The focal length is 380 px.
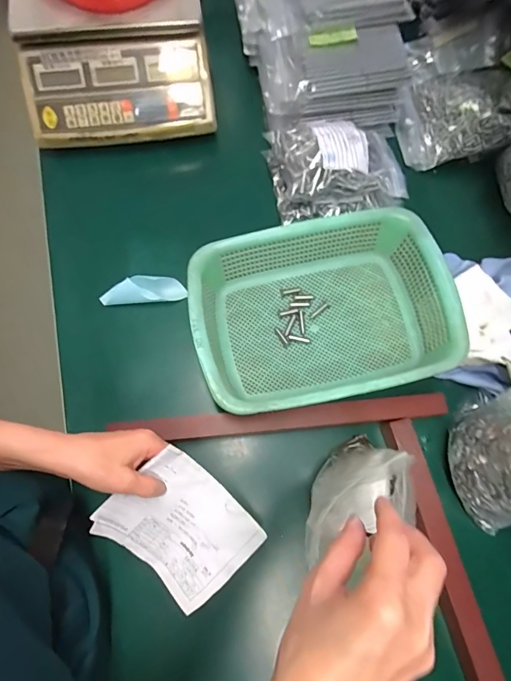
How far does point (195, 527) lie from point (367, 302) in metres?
0.354

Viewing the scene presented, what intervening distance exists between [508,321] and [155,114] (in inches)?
21.32

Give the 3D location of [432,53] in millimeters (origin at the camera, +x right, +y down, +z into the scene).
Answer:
(269, -434, 616)

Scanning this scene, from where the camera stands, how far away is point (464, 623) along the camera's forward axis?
464mm

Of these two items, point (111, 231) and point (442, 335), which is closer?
point (442, 335)

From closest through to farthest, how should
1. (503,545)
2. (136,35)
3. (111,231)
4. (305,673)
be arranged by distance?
1. (305,673)
2. (503,545)
3. (136,35)
4. (111,231)

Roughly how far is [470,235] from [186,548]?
586mm

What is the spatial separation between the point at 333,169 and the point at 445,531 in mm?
518

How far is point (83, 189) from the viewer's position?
24.43 inches

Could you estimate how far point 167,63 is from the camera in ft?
1.840

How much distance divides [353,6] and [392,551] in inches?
25.53

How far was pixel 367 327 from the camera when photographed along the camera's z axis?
51.7 cm

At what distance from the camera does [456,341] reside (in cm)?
43.0

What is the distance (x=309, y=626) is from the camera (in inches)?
7.44

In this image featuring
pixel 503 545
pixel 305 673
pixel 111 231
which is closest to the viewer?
pixel 305 673

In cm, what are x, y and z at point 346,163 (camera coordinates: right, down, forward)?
(11.7, -22.6, 50.9)

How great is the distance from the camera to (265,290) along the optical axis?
21.04 inches

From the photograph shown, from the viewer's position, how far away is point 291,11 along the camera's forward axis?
535mm

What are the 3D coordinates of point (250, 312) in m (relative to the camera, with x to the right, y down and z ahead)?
(-0.007, -0.037, 0.528)

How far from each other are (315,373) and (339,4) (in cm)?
48.3

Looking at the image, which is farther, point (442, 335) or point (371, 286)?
point (371, 286)

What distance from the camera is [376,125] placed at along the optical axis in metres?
0.597

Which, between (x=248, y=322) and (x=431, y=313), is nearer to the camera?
(x=431, y=313)
